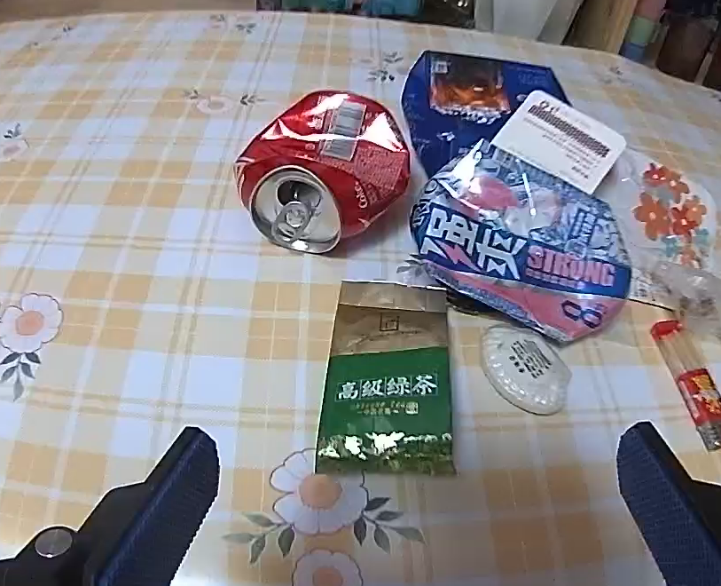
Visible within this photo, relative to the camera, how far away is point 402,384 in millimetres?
225

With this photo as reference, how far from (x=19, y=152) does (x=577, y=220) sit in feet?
1.265

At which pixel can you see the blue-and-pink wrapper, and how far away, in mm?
(521, 248), 278 mm

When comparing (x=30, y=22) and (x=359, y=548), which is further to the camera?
(x=30, y=22)

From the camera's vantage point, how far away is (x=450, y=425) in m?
0.213

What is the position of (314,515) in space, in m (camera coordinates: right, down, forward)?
(-0.020, 0.088, 0.205)

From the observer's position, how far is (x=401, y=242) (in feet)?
1.027

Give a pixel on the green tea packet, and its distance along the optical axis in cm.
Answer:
(387, 390), 22.4 cm

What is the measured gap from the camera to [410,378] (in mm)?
227

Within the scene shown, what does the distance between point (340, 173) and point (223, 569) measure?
0.189m

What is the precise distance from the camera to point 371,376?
0.232 meters

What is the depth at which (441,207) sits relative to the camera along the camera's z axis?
0.284 m

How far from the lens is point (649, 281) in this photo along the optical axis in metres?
0.312

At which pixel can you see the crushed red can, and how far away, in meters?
(321, 172), 0.264 meters

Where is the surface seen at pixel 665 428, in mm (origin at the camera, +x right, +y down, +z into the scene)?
(155, 71, 243)

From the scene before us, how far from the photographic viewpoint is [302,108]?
31.7 centimetres

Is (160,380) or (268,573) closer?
(268,573)

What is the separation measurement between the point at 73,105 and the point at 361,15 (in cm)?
34.1

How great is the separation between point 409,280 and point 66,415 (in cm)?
18.9

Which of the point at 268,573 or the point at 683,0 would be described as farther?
the point at 683,0
